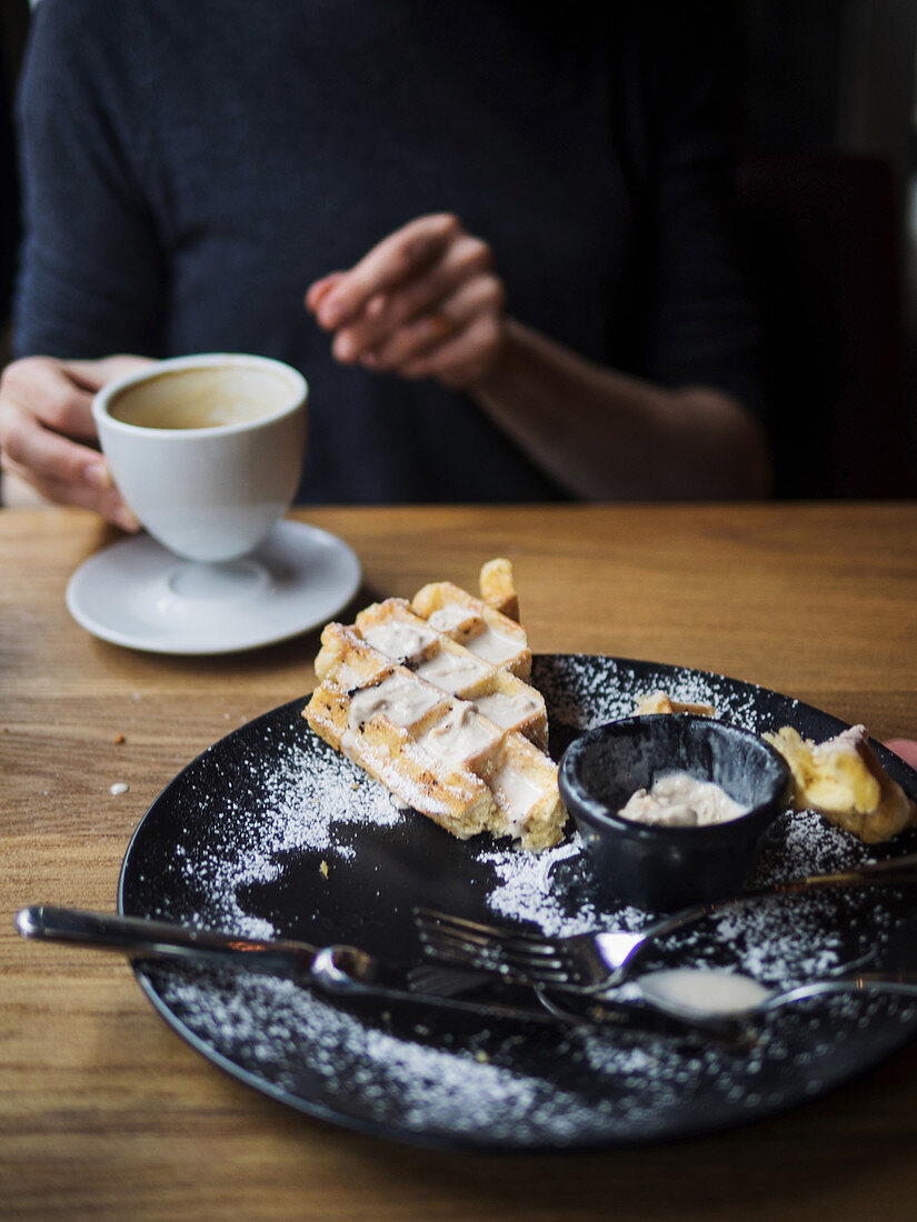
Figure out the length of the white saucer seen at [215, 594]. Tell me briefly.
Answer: 5.2 in or so.
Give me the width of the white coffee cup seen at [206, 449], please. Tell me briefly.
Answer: I'd say 3.8 in.
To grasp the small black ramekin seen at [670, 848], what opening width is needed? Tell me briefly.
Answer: Roughly 2.8 in.
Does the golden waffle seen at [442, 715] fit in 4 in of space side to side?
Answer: yes
